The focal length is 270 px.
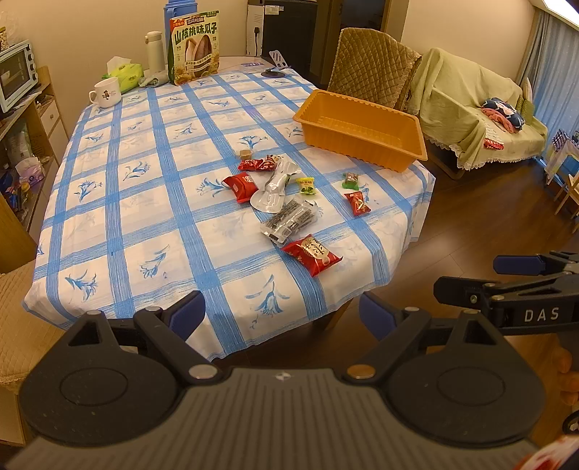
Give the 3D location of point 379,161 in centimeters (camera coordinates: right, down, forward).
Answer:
(20.0, -13.8, 51.7)

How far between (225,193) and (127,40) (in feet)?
4.54

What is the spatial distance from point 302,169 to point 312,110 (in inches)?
7.47

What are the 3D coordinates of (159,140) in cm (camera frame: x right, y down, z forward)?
(-27.5, -19.9, 53.9)

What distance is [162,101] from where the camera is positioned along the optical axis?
68.4 centimetres

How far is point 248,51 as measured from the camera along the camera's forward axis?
136.9 cm

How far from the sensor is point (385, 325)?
4.04 inches

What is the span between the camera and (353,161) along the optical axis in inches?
20.83

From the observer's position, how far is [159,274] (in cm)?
32.7

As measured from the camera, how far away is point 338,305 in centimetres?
36.0

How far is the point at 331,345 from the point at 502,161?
242.4 cm

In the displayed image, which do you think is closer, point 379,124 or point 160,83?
point 379,124

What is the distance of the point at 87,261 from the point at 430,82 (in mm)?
2356

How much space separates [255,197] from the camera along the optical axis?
41.1 cm

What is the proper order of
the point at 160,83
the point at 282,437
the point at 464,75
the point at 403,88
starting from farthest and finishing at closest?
1. the point at 464,75
2. the point at 403,88
3. the point at 160,83
4. the point at 282,437

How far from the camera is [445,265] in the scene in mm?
1317

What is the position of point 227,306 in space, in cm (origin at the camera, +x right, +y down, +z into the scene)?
(-6.6, 9.3, 30.9)

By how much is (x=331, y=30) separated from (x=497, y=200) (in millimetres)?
2495

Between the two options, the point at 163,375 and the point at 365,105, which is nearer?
the point at 163,375

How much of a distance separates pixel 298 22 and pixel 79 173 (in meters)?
1.26

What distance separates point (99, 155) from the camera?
1.637ft

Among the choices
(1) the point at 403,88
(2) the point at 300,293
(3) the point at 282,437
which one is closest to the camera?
(3) the point at 282,437
